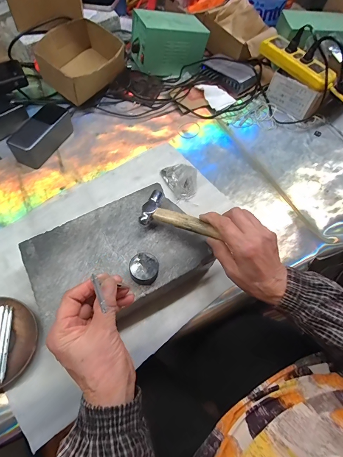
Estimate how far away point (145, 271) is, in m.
0.34
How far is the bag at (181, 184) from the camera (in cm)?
50.2
